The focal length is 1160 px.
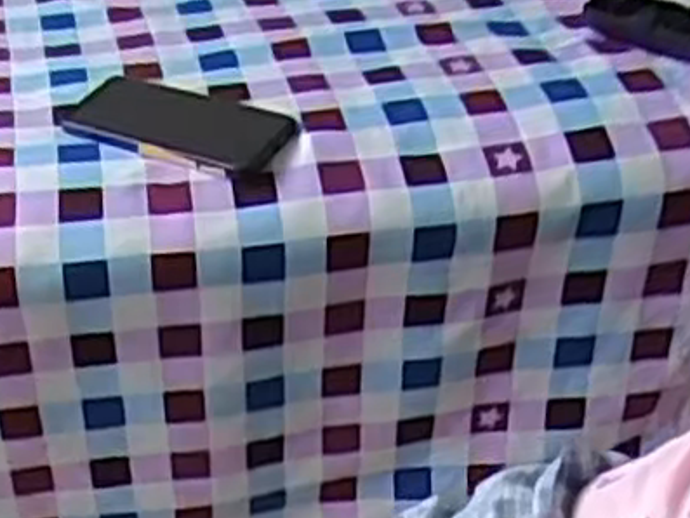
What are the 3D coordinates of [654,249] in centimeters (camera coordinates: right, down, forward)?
(21.7, -0.6, 86.6)

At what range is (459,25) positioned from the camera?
0.974 m

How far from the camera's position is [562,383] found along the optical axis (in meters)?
0.922

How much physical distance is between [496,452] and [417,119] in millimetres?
278

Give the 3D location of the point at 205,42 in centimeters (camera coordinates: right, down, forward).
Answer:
(-11.4, -17.7, 95.2)

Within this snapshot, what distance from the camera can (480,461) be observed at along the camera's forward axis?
0.947m

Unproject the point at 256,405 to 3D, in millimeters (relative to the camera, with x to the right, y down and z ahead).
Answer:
(-66, 109, 861)

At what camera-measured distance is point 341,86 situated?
34.77 inches

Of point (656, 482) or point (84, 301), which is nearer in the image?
point (656, 482)

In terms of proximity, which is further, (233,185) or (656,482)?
(233,185)

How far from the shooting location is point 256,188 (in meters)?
0.796

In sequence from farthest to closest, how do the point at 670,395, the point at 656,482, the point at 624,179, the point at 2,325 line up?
the point at 670,395 > the point at 624,179 > the point at 2,325 > the point at 656,482

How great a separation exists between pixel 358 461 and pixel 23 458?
26.3 centimetres

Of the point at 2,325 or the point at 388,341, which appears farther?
the point at 388,341

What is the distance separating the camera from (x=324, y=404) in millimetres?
881

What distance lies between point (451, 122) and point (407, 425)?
235 millimetres

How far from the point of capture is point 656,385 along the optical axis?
0.931m

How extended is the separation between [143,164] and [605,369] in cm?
38.8

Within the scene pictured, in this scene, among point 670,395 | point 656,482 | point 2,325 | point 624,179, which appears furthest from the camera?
point 670,395

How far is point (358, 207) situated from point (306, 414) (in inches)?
6.93

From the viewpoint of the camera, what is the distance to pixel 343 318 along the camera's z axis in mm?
838

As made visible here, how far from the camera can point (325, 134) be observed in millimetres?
829

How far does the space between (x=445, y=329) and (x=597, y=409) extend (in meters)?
0.155
